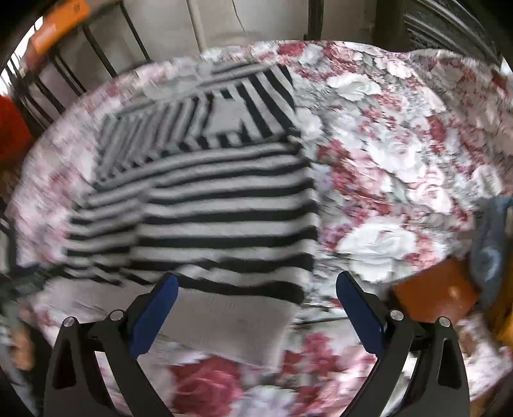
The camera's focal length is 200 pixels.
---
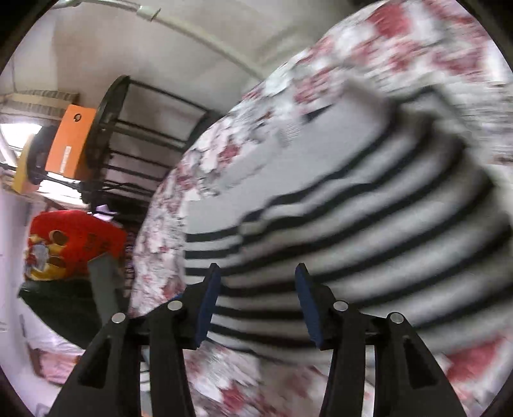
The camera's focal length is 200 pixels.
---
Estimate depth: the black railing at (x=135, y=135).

Approximately 51.0 cm.

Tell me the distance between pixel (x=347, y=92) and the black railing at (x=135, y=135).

Approximately 62.1 cm.

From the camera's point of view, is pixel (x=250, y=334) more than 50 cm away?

No.

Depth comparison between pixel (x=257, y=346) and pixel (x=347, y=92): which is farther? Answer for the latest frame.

Pixel (x=257, y=346).

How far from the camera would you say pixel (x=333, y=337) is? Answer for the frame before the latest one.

Approximately 13.3 cm.

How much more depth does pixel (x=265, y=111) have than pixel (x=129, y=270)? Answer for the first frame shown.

Approximately 5.8 cm.

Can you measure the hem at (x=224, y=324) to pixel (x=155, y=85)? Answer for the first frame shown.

Approximately 46.9 cm.

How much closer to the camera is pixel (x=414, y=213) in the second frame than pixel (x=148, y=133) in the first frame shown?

17.9 cm.

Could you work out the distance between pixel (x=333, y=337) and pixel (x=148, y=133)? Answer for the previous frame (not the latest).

Approximately 38.9 cm.

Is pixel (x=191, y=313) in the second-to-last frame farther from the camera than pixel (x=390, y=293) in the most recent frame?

Yes.

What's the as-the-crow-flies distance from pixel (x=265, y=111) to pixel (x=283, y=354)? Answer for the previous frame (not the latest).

Approximately 29.8 cm.

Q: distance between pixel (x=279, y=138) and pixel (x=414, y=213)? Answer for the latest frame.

Approximately 17.3 cm.

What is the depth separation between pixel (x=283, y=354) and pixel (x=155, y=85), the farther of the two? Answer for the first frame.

Approximately 19.8 cm.

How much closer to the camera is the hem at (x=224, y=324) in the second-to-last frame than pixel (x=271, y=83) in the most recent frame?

9.9 cm.

